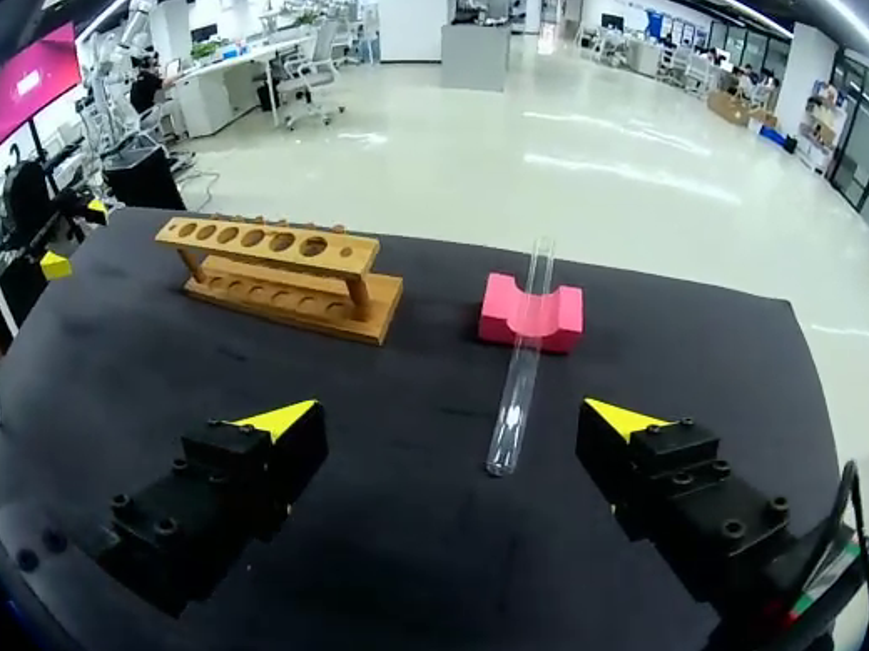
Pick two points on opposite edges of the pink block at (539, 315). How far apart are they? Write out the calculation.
Actual size ≈ 7.8 cm
Opposite edges: (484, 306), (583, 322)
Size in the image = √((583 - 484)² + (322 - 306)²) = 100 px
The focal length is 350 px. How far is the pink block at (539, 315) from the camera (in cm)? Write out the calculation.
Distance from the camera = focal length · actual size / size in the image = 350 · 7.8 / 100 = 27.3 cm
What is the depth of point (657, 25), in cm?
401.3
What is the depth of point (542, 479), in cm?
20.9
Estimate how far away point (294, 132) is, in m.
2.530
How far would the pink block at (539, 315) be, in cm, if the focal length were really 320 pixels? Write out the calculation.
Distance from the camera = focal length · actual size / size in the image = 320 · 7.8 / 100 = 25.0 cm
